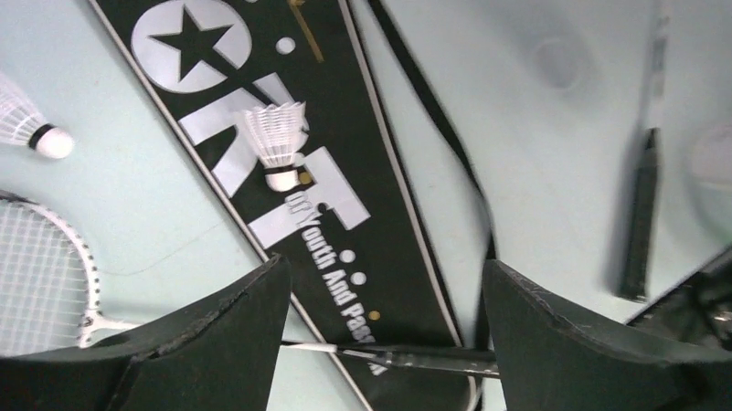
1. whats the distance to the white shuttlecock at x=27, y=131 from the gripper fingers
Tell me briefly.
About 358 mm straight-line.
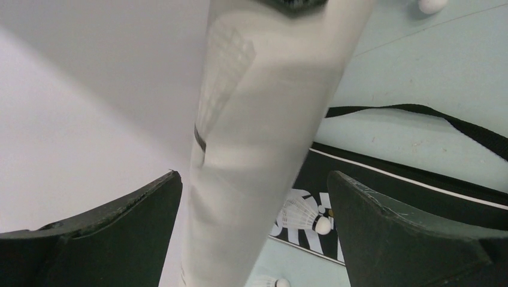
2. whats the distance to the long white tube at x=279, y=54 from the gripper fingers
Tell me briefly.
About 76 mm straight-line.
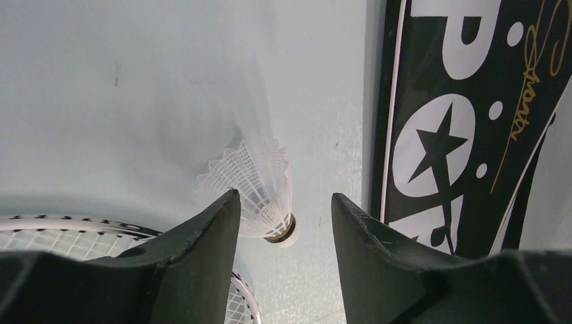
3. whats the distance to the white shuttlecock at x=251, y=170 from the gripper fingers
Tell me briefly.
About 56 mm straight-line.
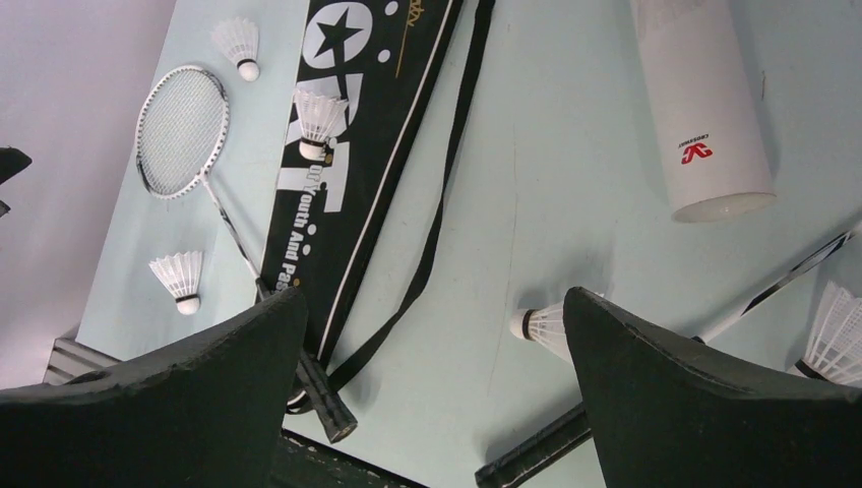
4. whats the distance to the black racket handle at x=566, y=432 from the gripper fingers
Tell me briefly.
About 259 mm straight-line.
